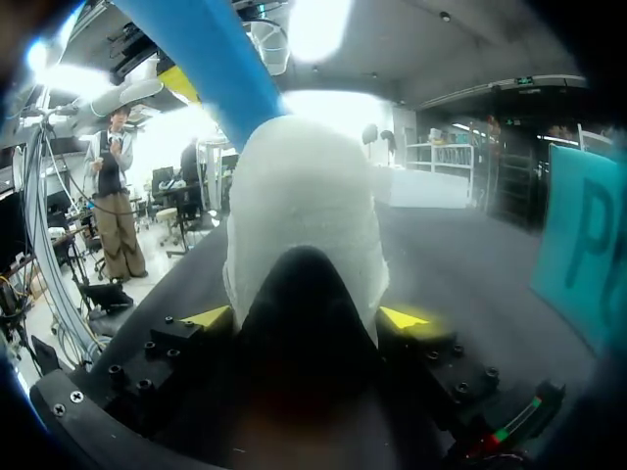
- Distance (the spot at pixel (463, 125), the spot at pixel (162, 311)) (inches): 227.0
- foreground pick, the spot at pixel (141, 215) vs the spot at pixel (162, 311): spot at pixel (162, 311)
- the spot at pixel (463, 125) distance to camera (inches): 132.7
